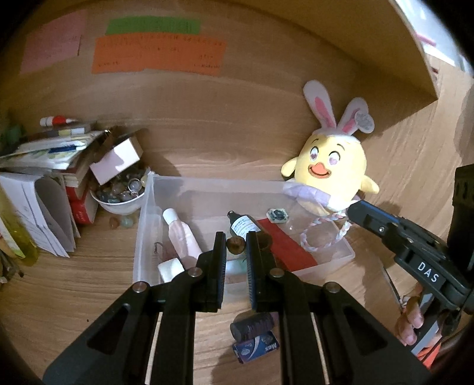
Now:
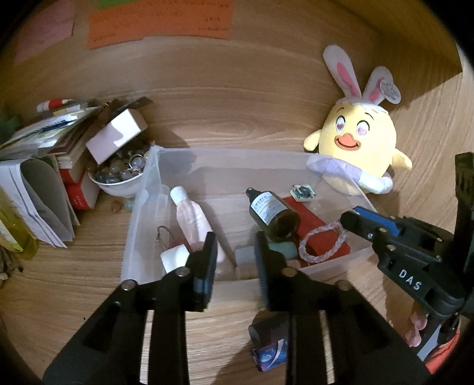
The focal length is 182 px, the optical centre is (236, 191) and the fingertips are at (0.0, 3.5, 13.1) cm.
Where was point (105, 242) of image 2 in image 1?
[105, 253]
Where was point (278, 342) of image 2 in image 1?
[255, 338]
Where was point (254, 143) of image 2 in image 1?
[235, 170]
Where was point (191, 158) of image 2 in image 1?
[181, 183]
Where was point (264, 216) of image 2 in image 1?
[242, 236]
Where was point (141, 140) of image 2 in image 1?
[137, 165]
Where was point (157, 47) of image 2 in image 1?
[155, 80]
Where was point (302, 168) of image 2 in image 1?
[278, 192]
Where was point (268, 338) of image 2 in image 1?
[246, 335]
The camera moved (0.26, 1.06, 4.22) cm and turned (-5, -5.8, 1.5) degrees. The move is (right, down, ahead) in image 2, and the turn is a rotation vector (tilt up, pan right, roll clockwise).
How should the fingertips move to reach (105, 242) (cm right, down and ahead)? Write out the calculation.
In image 1: (105, 253)
Lens distortion: too large to triangulate
Depth ≈ 17.4 cm
Right of the camera ≈ -16.2 cm
Down from the camera ≈ 6.2 cm
Offset = (right, down, depth) - fingertips = (-16.2, 6.2, 17.4) - (0.0, 3.5, 13.1) = (-16.2, 2.7, 4.3) cm
Is that point where the fingertips would close? no
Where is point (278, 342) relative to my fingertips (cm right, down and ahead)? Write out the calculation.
In image 1: (255, 338)
Lens distortion: large, but it has little effect on this depth
With the camera's turn undone = (255, 338) rotated by (5, 5.8, -1.5) degrees = (276, 315)
Parallax in y = 315 - 342 = -27 px
Pixels from centre = 315 - 191 = 124 px
Depth = (focal length * move down - pixels from centre * move ahead) / parallax = (182 * 1.06 - 124 * 4.22) / (-27) = (192.92 - 523.28) / (-27) = -330.36 / (-27) = 12.2 cm
Right of the camera ≈ 3.9 cm
Down from the camera ≈ 14.0 cm
Offset = (right, down, depth) - fingertips = (3.9, 14.0, 12.2) - (0.0, 3.5, 13.1) = (3.9, 10.5, -0.9) cm
Is that point where the fingertips would close? no
